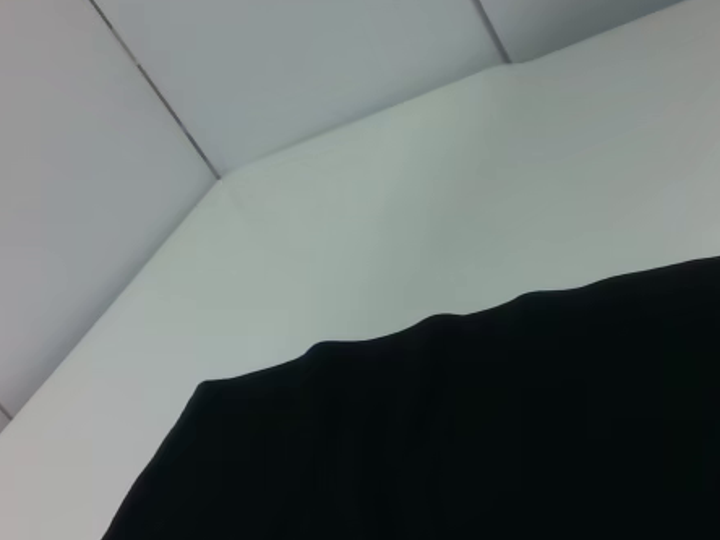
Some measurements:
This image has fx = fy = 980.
**Between the black shirt at (563, 471) and the spot at pixel (195, 330), which is at greater depth?**
The spot at pixel (195, 330).

**How far into the scene is the spot at pixel (307, 258), counting from the camera?**
Approx. 834 millimeters.

**Is the spot at pixel (578, 514) nearer the camera than the spot at pixel (500, 12), or is it the reverse?**
The spot at pixel (578, 514).

**what depth is the spot at pixel (109, 514) at**
Approx. 661 millimeters.

**Does the spot at pixel (519, 162) lie beyond 380 millimeters of the camera? Write 1 for yes and 0 for no.**
1

